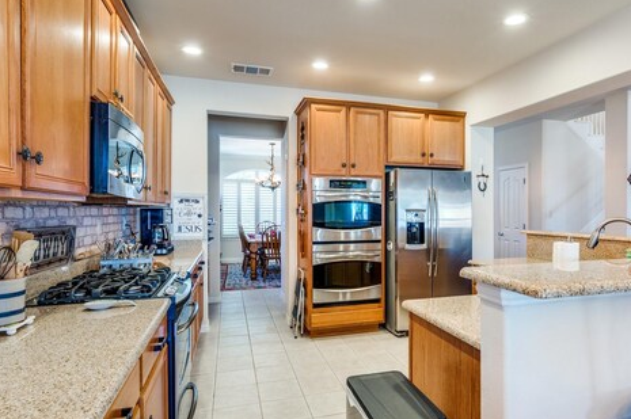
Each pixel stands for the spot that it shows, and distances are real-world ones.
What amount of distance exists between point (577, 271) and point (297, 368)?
255cm

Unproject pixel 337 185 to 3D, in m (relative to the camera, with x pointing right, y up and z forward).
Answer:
(0.24, 0.25, 3.97)

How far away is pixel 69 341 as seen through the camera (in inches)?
50.0

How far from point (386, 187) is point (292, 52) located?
1.65 m

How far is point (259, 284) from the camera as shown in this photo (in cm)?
683

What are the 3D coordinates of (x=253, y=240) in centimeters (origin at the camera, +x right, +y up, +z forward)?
(-115, -60, 748)

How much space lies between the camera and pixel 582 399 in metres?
1.15

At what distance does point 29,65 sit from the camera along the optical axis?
4.10ft

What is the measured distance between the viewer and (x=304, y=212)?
13.4ft

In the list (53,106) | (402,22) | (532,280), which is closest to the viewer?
(532,280)

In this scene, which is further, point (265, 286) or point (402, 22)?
point (265, 286)

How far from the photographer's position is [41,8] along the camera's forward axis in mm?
1342

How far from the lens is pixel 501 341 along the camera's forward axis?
109cm

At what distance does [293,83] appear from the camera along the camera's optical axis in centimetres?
435

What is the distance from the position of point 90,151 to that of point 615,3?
3.27 m

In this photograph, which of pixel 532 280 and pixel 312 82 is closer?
pixel 532 280

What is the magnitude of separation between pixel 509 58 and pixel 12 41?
360cm

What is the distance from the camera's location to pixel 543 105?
131 inches

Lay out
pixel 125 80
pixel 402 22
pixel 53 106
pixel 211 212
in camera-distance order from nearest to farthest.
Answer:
1. pixel 53 106
2. pixel 125 80
3. pixel 402 22
4. pixel 211 212

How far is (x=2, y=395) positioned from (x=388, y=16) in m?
2.91

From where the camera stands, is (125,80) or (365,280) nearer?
(125,80)

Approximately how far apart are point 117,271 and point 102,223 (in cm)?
77

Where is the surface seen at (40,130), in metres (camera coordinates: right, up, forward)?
(-0.87, 0.25, 1.33)
